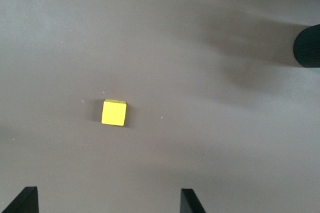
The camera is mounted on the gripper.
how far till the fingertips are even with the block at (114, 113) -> Still 14.5 inches.
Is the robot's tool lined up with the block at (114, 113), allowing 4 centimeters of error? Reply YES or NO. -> YES
